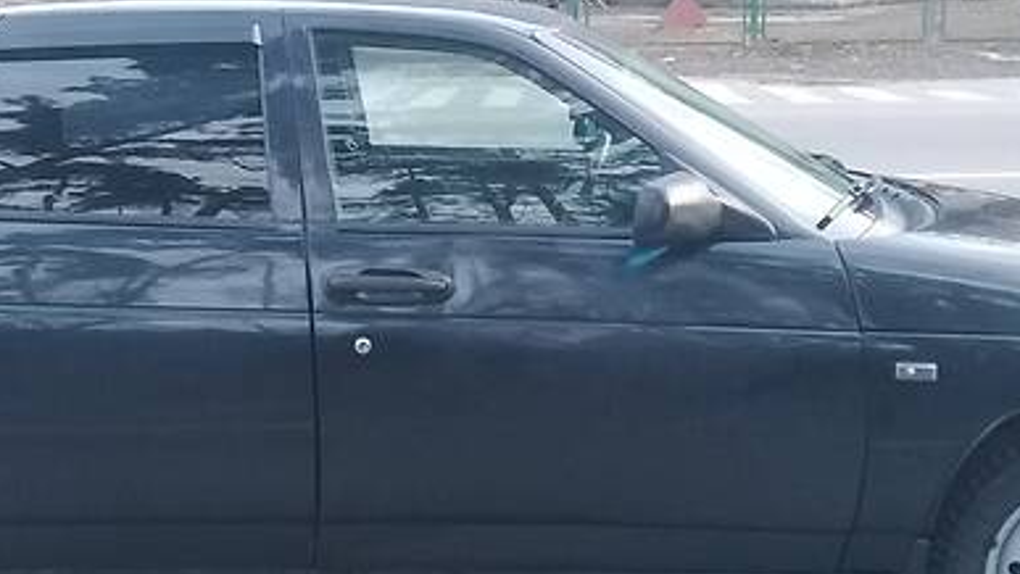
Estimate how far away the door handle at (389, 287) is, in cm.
291.6
